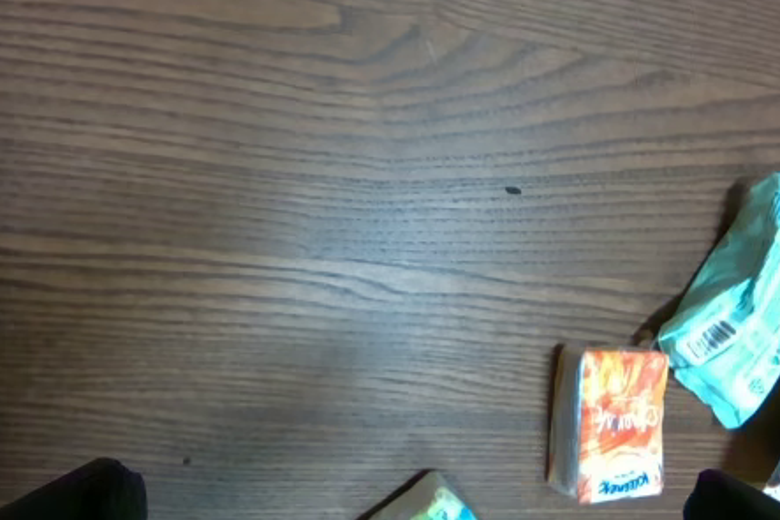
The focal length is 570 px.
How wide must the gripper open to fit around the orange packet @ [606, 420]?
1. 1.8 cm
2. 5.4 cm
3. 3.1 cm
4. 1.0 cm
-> 2.
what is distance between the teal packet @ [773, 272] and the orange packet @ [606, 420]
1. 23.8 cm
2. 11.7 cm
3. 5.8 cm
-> 2.
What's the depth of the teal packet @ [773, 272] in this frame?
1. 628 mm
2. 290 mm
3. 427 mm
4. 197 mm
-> 2.
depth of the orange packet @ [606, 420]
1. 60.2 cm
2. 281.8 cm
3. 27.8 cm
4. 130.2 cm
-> 3.
